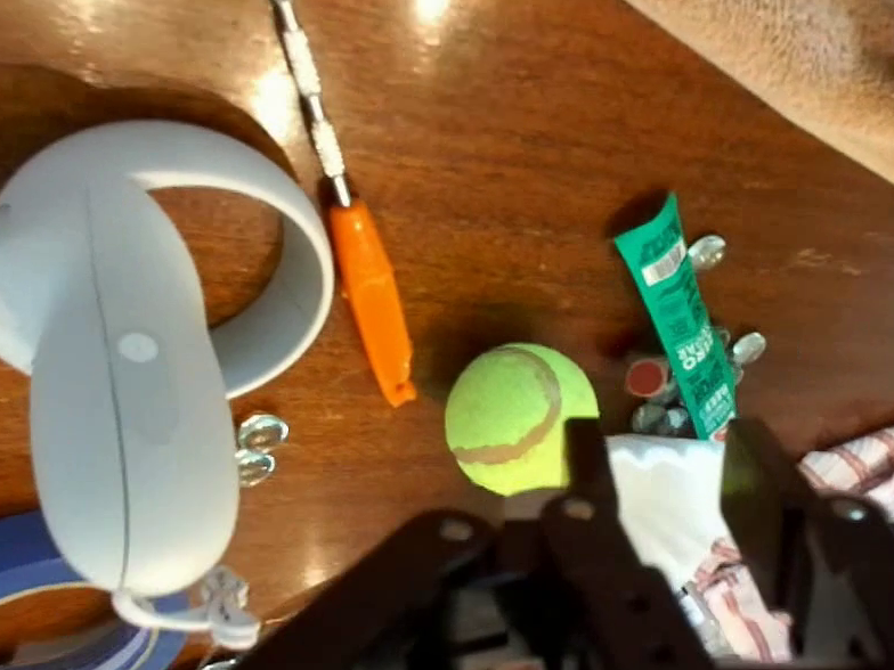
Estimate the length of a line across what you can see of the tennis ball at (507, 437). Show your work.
Real size ≈ 6.2 cm
Edges: (483, 489), (550, 348)
Apparent size = √((550 − 483)² + (489 − 348)²) = 156 px
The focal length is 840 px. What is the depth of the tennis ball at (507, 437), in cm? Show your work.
Distance from the camera = focal length × real size / apparent size = 840 × 6.2 / 156 = 33.4 cm
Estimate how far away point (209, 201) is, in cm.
25.8
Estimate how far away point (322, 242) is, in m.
0.26
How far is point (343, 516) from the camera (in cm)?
40.4
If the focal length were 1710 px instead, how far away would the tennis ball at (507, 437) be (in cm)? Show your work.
Distance from the camera = focal length × real size / apparent size = 1710 × 6.2 / 156 = 68.0 cm
